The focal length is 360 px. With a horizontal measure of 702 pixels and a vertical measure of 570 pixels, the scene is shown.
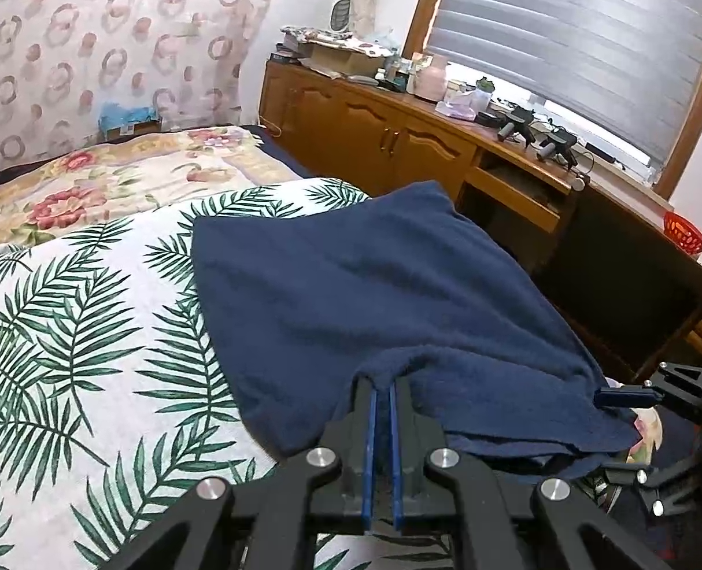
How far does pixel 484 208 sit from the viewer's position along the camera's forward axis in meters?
1.439

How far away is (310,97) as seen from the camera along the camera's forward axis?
170.7 cm

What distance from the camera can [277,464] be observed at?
17.6 centimetres

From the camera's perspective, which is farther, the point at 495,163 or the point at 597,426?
the point at 495,163

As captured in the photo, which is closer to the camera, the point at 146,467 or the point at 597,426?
the point at 146,467

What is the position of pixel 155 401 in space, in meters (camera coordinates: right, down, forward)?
(-0.119, 0.068, 0.183)

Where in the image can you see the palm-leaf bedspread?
(71, 351)

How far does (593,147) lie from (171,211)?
1.496 meters

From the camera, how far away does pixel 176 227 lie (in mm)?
313

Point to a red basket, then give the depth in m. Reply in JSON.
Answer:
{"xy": [684, 230], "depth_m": 0.792}

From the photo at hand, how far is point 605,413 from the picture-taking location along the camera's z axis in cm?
20.7

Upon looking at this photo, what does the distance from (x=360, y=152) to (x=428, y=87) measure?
0.465m

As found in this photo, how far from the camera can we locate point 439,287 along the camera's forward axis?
0.881ft

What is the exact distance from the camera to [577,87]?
1.146m

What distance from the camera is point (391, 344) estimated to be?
224 millimetres

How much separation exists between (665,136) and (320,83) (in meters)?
1.647

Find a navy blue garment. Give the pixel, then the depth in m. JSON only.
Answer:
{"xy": [377, 293], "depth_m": 0.265}

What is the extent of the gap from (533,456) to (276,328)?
175mm

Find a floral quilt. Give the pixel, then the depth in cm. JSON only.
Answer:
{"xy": [100, 189], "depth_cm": 83.9}

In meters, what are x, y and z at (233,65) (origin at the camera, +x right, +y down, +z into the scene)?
(-0.717, -1.287, 1.721)

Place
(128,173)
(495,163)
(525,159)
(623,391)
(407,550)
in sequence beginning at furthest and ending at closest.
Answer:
(495,163) → (525,159) → (128,173) → (623,391) → (407,550)
